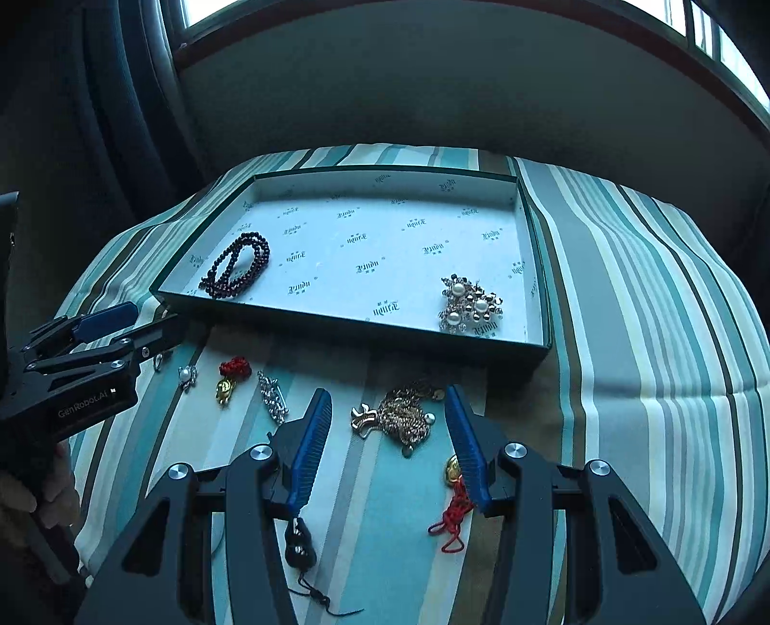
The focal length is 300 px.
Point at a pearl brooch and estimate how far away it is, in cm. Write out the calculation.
Pixel: (469, 303)
Opposite edges: (446, 302), (501, 307)
Apparent span = √((501 - 446)² + (307 - 302)²) = 55 px
Real span ≈ 3.9 cm
Depth = focal length · real span / apparent span = 300 · 3.9 / 55 = 21.3 cm
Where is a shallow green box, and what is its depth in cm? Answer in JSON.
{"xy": [337, 332], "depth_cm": 18.3}
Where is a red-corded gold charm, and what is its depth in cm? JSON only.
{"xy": [453, 505], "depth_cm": 12.8}
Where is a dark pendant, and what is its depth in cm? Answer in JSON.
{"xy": [299, 543], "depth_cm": 11.6}
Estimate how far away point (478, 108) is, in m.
0.538
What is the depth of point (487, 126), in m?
0.568
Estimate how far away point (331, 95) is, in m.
0.572
